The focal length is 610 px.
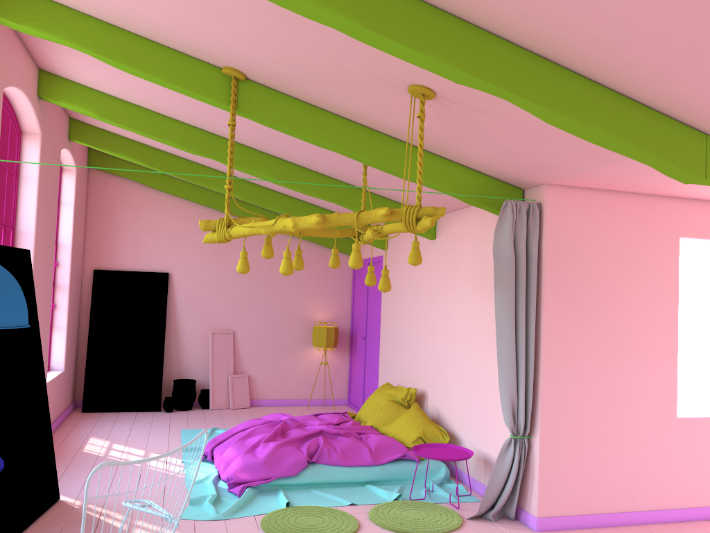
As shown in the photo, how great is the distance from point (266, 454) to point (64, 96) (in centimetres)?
422

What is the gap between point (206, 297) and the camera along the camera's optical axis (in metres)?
10.3

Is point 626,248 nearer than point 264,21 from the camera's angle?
No

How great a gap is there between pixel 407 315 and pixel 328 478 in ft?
9.26

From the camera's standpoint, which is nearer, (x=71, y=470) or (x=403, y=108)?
(x=403, y=108)

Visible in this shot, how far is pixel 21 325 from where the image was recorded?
2622 millimetres

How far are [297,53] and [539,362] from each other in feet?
10.4

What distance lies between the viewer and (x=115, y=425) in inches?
336

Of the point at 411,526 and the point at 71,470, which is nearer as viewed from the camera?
the point at 411,526

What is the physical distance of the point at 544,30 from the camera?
311cm

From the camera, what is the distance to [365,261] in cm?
1033

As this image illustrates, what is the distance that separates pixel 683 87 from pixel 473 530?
371cm

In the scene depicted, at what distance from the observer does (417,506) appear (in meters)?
5.55

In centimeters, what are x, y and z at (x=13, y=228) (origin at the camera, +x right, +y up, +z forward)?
(-360, 47, 648)

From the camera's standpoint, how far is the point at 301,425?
23.1ft

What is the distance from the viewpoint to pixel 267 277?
10.6m

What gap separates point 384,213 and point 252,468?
10.4 ft

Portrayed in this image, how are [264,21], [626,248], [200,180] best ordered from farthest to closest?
[200,180] → [626,248] → [264,21]

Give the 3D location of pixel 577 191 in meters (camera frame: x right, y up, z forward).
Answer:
(1.94, 0.72, 5.36)

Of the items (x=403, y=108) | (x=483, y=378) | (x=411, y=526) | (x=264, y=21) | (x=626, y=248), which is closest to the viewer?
(x=264, y=21)

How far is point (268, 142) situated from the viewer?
6529 millimetres

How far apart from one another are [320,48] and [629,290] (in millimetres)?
3437

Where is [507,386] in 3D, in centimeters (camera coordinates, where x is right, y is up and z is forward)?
(130, -97, 524)
